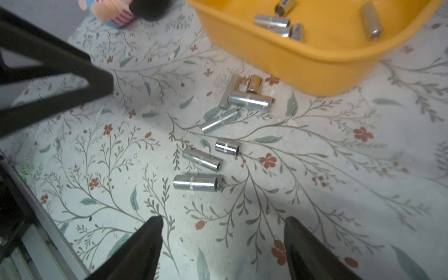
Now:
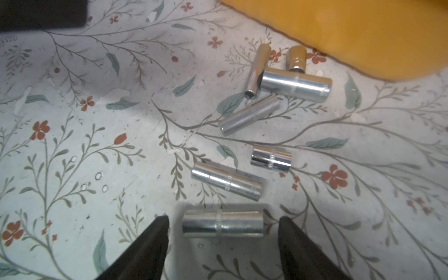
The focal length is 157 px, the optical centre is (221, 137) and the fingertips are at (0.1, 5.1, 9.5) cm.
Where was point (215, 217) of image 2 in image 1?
[190, 178]
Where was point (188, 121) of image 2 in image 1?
[186, 124]
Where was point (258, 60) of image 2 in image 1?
[230, 85]
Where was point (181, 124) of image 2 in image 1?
[182, 126]
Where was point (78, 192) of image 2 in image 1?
[125, 164]
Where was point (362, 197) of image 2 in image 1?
[283, 174]
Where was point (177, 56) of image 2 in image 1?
[184, 82]
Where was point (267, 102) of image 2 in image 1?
[229, 112]
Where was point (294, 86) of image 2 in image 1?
[247, 102]
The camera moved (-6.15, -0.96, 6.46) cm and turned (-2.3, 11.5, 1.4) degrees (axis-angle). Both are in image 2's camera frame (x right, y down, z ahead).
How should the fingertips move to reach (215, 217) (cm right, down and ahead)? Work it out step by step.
In image 1: (190, 178)
Lens distortion: small
With the camera's turn undone = (190, 178) rotated by (2.3, -11.5, -1.4) degrees = (157, 175)
Shift in x = 157 - 215 = -58 px
Pixels from centre = 157 - 221 = -64 px
Depth = (focal length * move right - pixels from centre * move ahead) / shift = (157 * (-6.15) - (-64) * 6.46) / (-58) = (-965.55 - (-413.44)) / (-58) = -552.11 / (-58) = 9.5 cm
Right of the camera ≈ -0.4 cm
Down from the camera ≈ 4.6 cm
Offset = (right, down, depth) - fingertips = (-0.4, 4.6, 9.5) - (0.1, 5.1, 9.5) = (-0.5, -0.5, 0.0) cm
Between the fingers? yes
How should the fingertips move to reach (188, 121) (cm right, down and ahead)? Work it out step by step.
In image 1: (186, 124)
Lens distortion: small
With the camera's turn undone = (186, 124) rotated by (2.3, -11.5, -1.4) degrees = (150, 118)
Shift in x = 150 - 188 = -38 px
Pixels from centre = 150 - 221 = -71 px
Depth = (focal length * move right - pixels from centre * move ahead) / shift = (157 * (-6.15) - (-71) * 6.46) / (-38) = (-965.55 - (-458.66)) / (-38) = -506.89 / (-38) = 13.3 cm
Right of the camera ≈ -2.8 cm
Down from the camera ≈ -1.2 cm
Offset = (right, down, depth) - fingertips = (-2.8, -1.2, 13.3) - (0.1, 5.1, 9.5) = (-2.9, -6.3, 3.8) cm
Between the fingers? no
